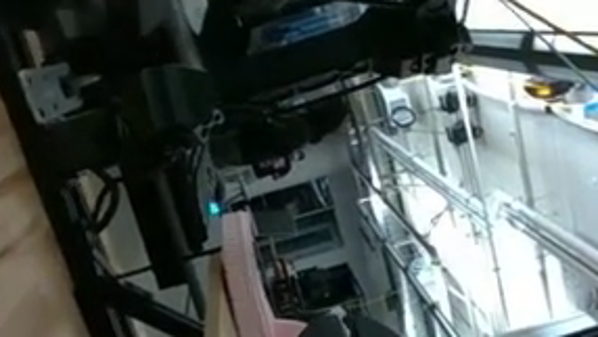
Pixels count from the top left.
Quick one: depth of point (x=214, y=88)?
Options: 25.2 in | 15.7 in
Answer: 25.2 in
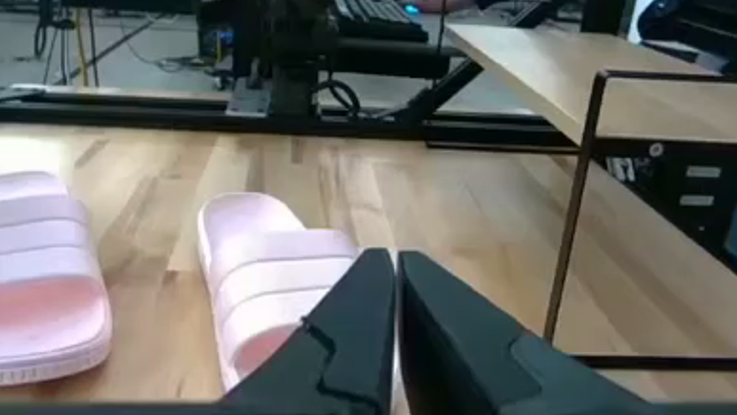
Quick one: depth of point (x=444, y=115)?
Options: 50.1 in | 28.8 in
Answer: 28.8 in
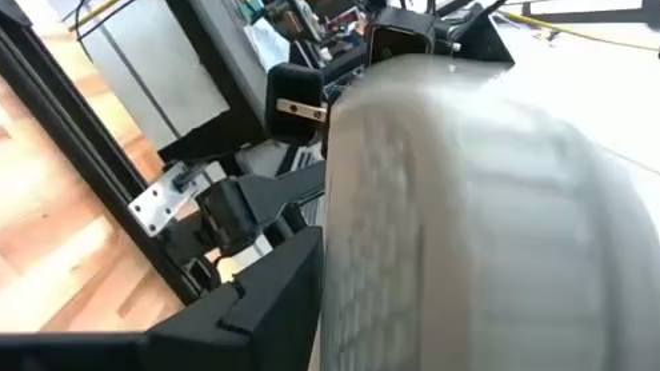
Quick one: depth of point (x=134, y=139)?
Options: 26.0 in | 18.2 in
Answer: 26.0 in
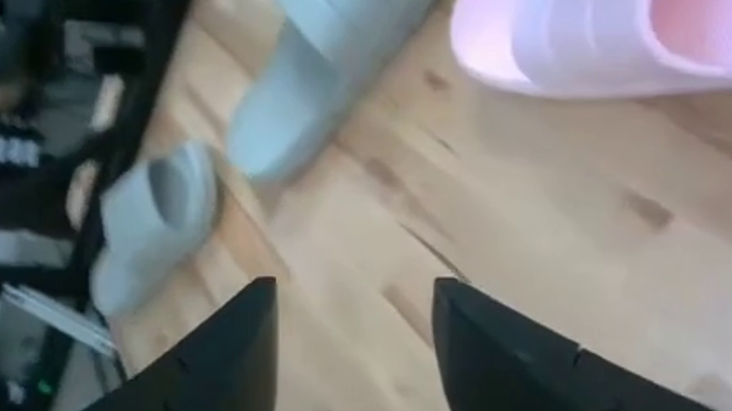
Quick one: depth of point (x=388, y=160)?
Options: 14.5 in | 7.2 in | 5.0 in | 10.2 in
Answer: 14.5 in
